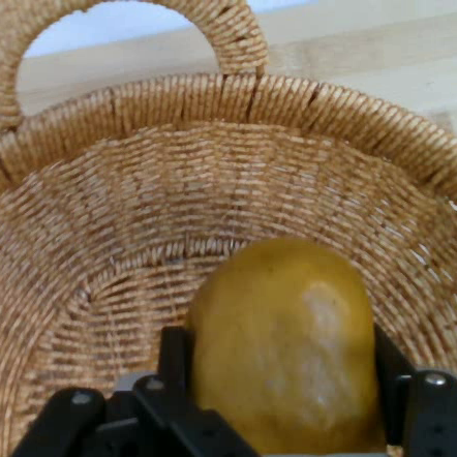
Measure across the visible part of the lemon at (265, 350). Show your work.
Actual span ≈ 4.7 cm
Edge pixels: (192, 357), (374, 340)
Apparent span = √((374 - 192)² + (357 - 340)²) = 183 px
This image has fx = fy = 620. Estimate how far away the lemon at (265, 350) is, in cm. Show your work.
Depth = focal length × actual span / apparent span = 620 × 4.7 / 183 = 15.9 cm
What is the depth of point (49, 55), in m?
0.326
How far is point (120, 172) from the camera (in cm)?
26.3
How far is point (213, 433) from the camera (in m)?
0.111
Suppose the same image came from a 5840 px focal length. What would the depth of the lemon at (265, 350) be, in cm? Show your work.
Depth = focal length × actual span / apparent span = 5840 × 4.7 / 183 = 150.0 cm
